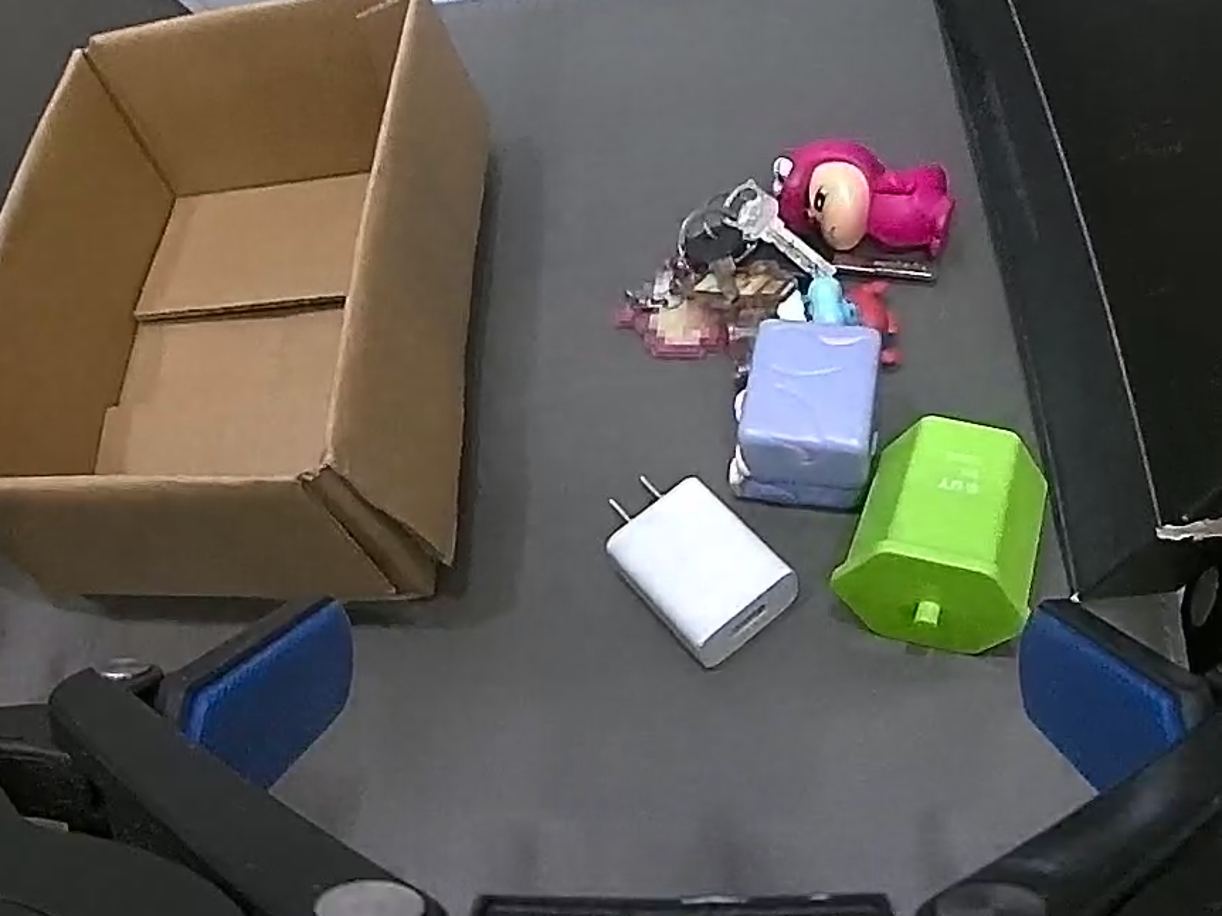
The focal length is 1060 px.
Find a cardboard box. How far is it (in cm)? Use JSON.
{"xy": [200, 377], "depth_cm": 39.0}
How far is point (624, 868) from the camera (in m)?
0.307
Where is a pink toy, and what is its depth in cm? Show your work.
Pixel: (838, 197)
Edges: (783, 184), (950, 219)
Apparent span = √((950 − 783)² + (219 − 184)²) = 171 px
Actual span ≈ 6.3 cm
Distance from the camera = focal length × actual span / apparent span = 1060 × 6.3 / 171 = 39.1 cm
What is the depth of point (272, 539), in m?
0.283
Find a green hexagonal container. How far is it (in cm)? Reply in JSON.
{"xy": [940, 556], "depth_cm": 27.2}
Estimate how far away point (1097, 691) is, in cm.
10.4
